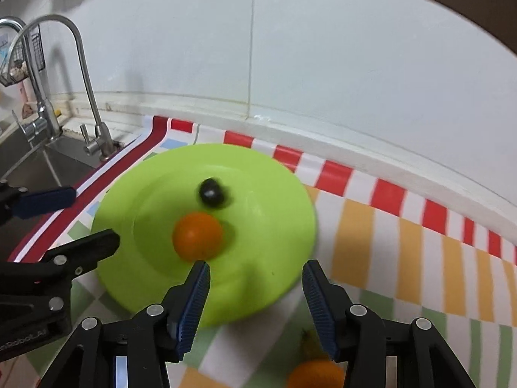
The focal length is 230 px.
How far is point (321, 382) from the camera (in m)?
0.103
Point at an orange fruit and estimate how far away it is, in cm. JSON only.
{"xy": [199, 232], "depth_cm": 18.1}
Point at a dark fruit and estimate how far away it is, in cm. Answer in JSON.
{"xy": [211, 193], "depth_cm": 22.4}
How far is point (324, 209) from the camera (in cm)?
24.6
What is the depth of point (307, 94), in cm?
25.0
